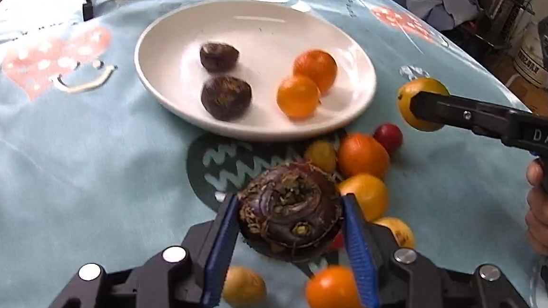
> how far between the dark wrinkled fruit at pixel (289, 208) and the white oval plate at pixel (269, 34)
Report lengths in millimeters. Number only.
317
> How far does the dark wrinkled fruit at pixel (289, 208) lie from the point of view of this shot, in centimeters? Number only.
10.3
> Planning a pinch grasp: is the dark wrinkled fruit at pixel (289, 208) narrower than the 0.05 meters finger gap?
Yes.
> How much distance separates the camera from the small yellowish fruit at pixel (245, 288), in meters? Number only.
0.143
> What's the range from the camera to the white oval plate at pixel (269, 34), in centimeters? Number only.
38.0
